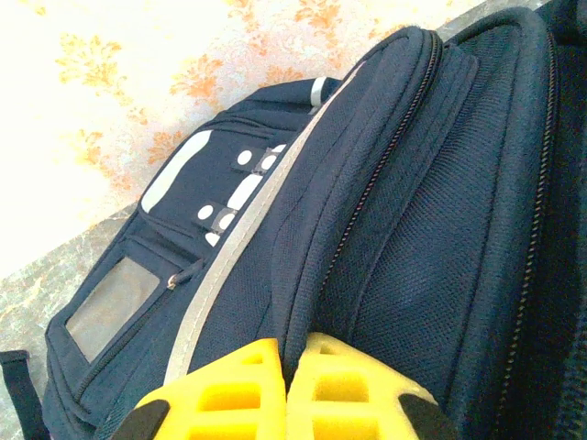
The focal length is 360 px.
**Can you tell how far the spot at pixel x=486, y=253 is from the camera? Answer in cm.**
8.9

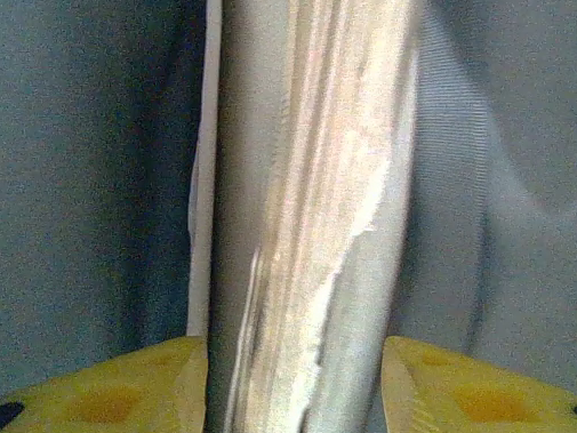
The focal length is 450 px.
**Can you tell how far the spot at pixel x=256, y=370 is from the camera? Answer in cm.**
9.2

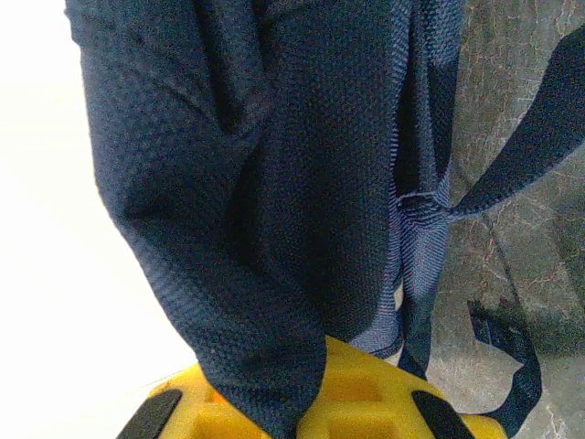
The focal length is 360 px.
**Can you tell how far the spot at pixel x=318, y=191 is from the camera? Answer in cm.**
9.2

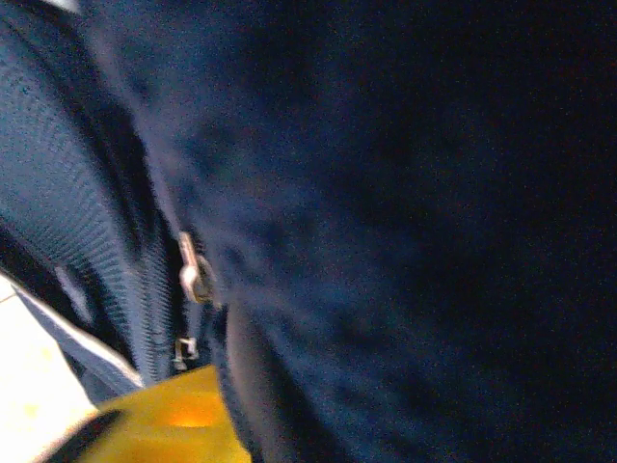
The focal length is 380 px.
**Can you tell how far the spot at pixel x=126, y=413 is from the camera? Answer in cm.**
6.3

